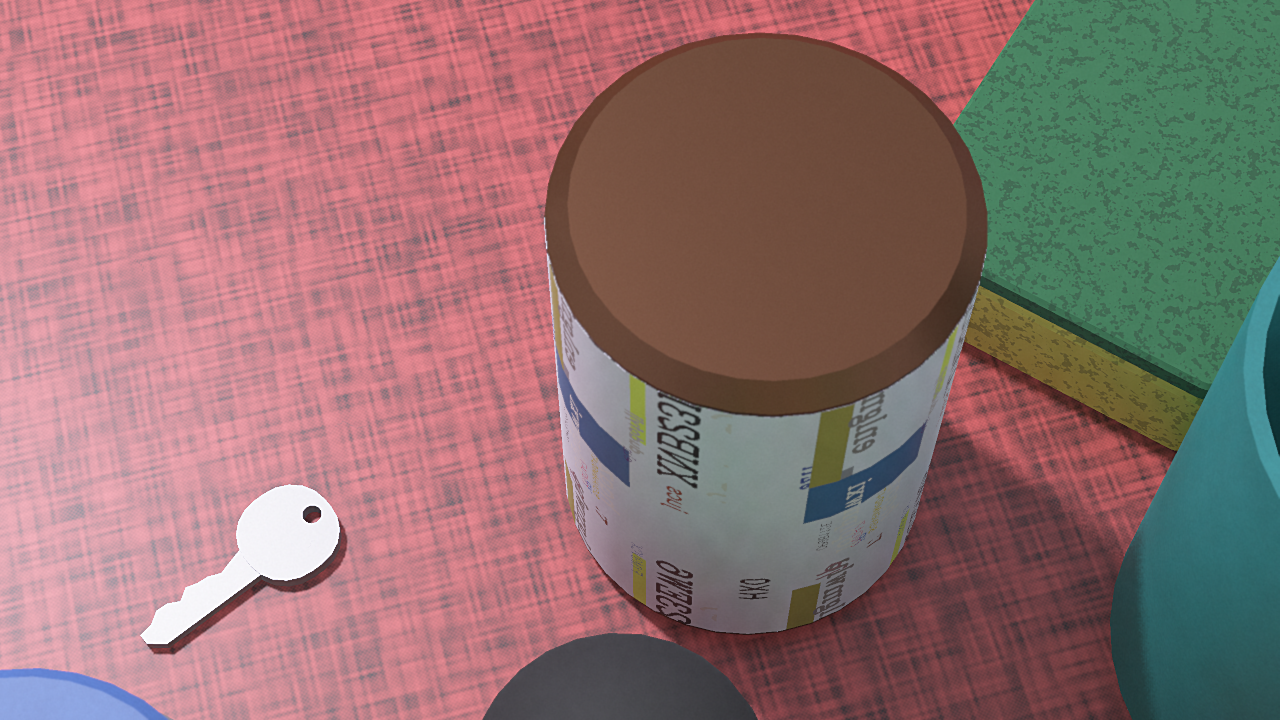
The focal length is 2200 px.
Which one is less deep in the scene, the can near (757, 323) or the key near (259, 557)?
can

Straight-line distance, the key near (259, 557) to the can near (757, 323)? Report lengths in mm. Number only.
144

From this vantage point, how far off is the spot at pixel (720, 237)? Report lengths in mm. Number only.
361

please estimate depth for the spot at pixel (82, 639)
Report lengths in mm. Number only.
446

So how far away from us is the spot at pixel (985, 304) in this picture? Report lengths in mm. Number only.
456

Less than 610 mm between the lens and the spot at pixel (37, 412)? (yes/no)
Yes.

How far is the spot at pixel (985, 304) located from the spot at pixel (191, 613)? Report lengths in mm. Number only.
174

